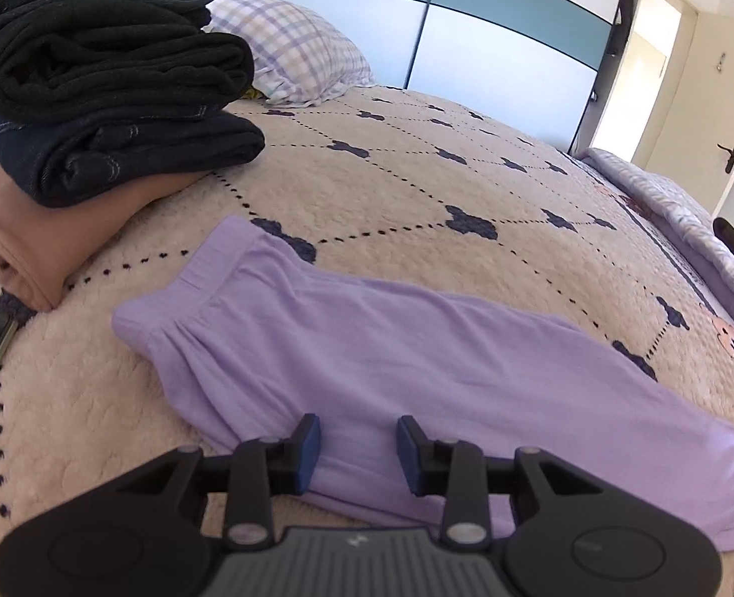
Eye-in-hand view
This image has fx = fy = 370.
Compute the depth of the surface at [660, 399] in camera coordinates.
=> 21.3 cm
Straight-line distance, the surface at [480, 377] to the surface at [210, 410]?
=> 13.7 cm
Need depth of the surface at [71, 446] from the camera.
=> 11.2 cm
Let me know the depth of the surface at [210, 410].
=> 13.3 cm
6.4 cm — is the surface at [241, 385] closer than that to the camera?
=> no
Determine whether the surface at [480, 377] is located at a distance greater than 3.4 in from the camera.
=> yes
